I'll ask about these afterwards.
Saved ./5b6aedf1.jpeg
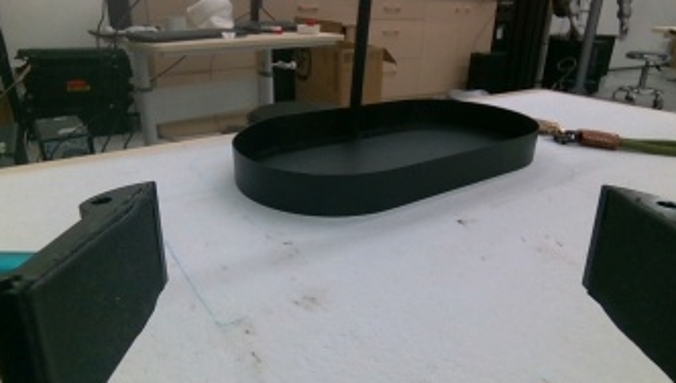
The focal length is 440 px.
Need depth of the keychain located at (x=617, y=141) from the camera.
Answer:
0.443 meters
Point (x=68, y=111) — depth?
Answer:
2.405 meters
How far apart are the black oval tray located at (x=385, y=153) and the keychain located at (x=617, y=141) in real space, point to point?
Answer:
0.237 meters
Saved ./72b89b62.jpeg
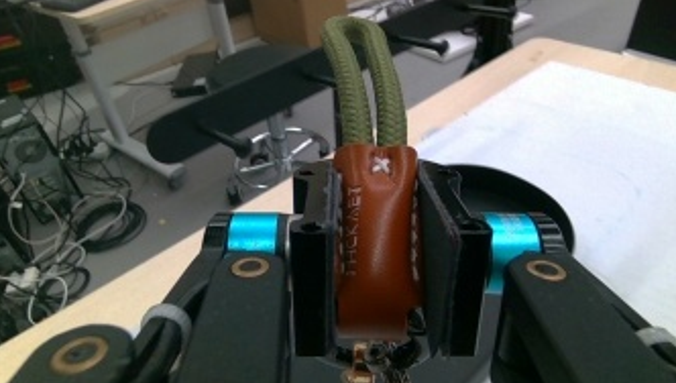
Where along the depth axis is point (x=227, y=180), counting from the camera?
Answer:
1.605 meters
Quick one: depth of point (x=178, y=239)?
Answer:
1.389 meters
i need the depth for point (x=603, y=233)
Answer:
0.372 meters
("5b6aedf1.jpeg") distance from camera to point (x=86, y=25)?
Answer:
2.534 meters
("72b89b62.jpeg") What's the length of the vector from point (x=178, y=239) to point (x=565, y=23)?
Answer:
2.321 meters
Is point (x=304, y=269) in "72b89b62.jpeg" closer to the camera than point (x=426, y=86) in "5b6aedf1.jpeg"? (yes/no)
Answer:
yes
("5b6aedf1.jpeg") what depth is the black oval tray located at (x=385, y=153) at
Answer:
0.415 meters
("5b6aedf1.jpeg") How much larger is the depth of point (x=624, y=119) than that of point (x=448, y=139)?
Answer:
0.101 meters
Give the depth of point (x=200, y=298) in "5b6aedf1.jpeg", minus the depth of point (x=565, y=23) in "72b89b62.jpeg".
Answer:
-2.222 meters
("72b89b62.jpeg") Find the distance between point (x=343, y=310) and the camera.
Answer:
0.089 meters
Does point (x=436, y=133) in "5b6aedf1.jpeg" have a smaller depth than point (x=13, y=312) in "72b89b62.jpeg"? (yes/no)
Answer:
yes
